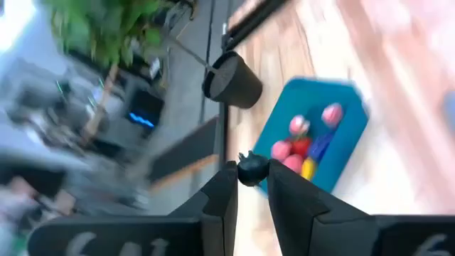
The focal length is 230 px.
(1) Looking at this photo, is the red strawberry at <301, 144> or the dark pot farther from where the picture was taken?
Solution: My answer is the dark pot.
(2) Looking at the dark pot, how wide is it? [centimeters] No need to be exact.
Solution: That'd be about 14 centimeters.
